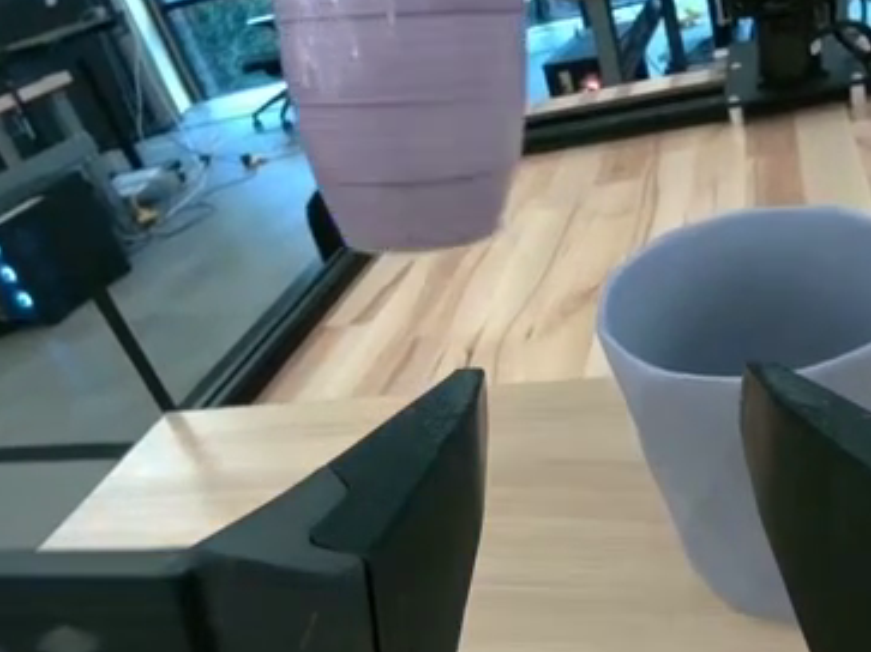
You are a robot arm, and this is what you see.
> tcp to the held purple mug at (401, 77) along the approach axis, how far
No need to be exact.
15 centimeters
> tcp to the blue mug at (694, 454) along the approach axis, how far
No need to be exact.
8 centimeters
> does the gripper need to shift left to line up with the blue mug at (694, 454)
No
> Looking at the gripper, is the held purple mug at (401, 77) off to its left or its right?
Left
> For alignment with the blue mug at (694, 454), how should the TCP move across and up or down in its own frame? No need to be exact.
3 centimeters to the right, 6 centimeters down
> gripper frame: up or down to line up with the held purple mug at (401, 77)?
Up
